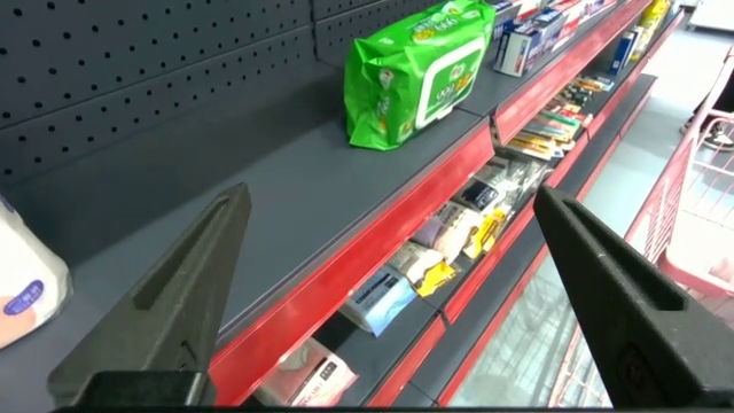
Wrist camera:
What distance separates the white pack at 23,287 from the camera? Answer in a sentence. Relative to the camera, the white pack at 23,287 sits at a depth of 24.5 cm.
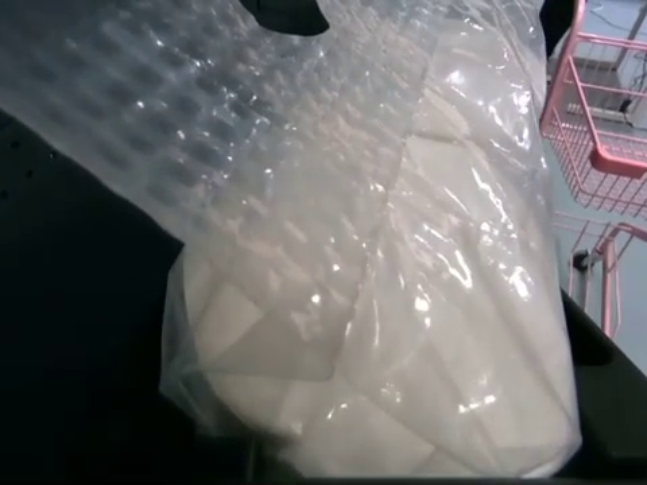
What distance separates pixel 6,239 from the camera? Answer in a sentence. Relative to the camera, pixel 6,239 sits at a depth of 28.6 cm.
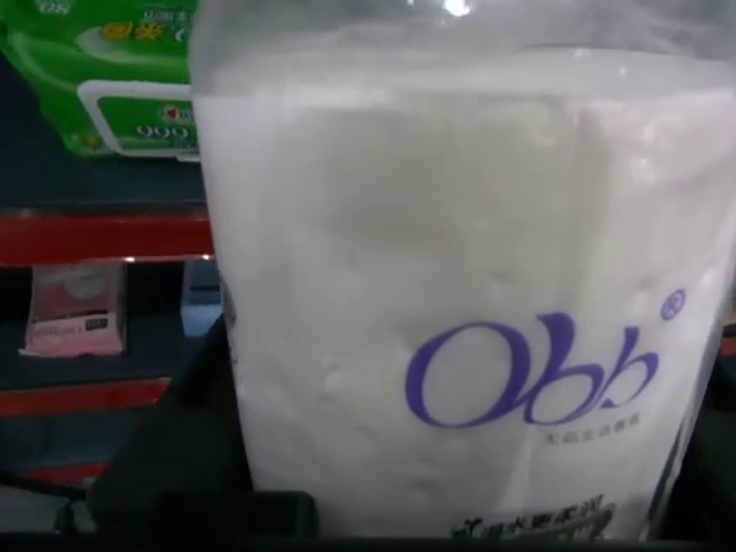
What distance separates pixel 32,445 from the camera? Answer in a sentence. Relative to the camera, pixel 32,445 sits at a depth of 102.5 cm.
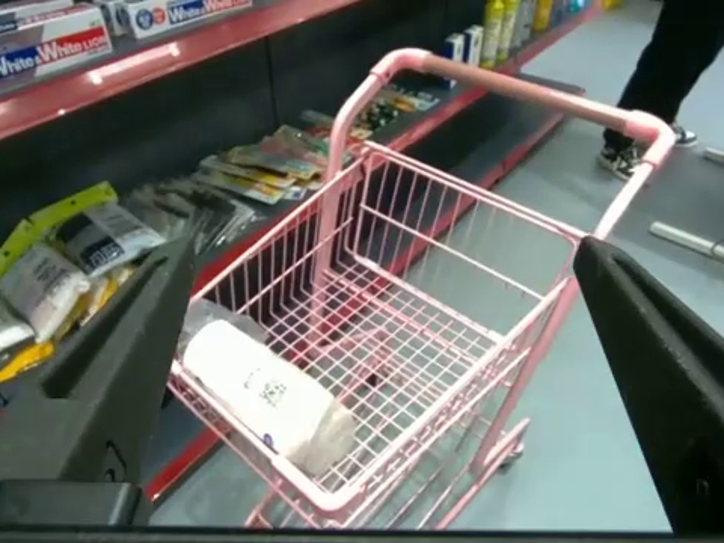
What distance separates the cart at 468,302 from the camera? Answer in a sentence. Relative to the camera, the cart at 468,302 sits at a depth of 159.5 cm.
